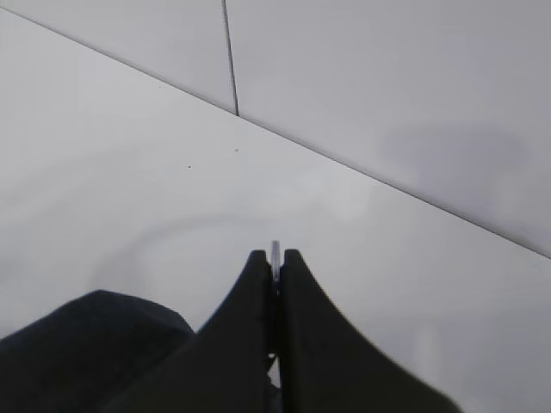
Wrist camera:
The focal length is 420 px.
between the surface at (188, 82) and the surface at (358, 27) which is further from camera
The surface at (188, 82) is farther.
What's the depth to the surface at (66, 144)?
Looks like 43 centimetres.
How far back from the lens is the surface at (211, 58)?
Around 41 centimetres.
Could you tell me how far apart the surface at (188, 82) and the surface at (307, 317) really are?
It's about 42 centimetres.
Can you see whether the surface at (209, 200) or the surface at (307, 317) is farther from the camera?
The farther one is the surface at (209, 200).
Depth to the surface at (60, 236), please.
Roughly 36 centimetres from the viewpoint.
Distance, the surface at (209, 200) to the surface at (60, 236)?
Around 13 centimetres, point to point.
